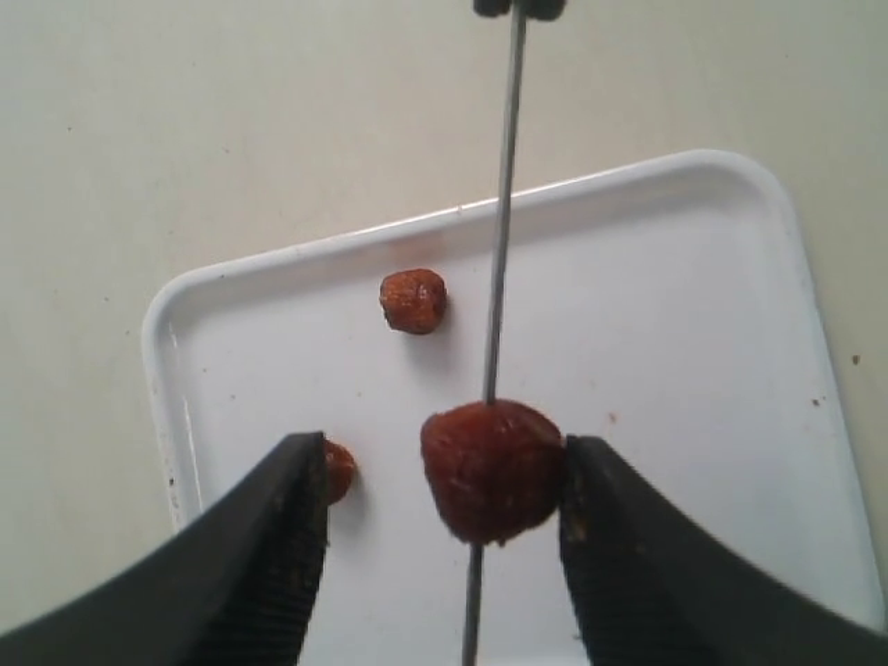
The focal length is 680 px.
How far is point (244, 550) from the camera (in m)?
0.079
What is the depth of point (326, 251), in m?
0.282
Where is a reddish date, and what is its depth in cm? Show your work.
Pixel: (340, 464)
Endpoints: (339, 446), (342, 497)
Size in the image = √((342 − 339)² + (497 − 446)²) = 51 px
Real size ≈ 1.9 cm
Depth = focal length × real size ÷ size in the image = 680 × 1.9 ÷ 51 = 25.3 cm
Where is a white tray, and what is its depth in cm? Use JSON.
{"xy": [663, 333], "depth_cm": 25.4}
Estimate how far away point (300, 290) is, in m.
0.284
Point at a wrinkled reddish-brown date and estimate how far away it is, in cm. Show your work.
Pixel: (491, 457)
Endpoints: (479, 402), (515, 536)
Size in the image = √((515 − 479)² + (536 − 402)²) = 139 px
Real size ≈ 2.3 cm
Depth = focal length × real size ÷ size in the image = 680 × 2.3 ÷ 139 = 11.3 cm
